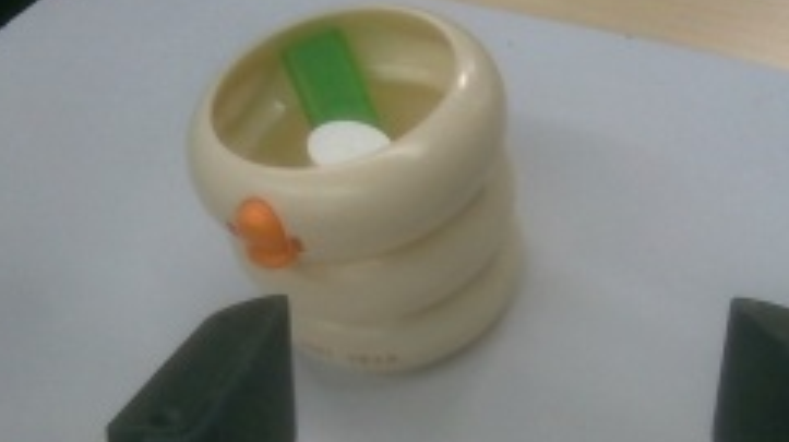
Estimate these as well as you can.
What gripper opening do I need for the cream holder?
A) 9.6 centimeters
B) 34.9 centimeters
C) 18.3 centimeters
A
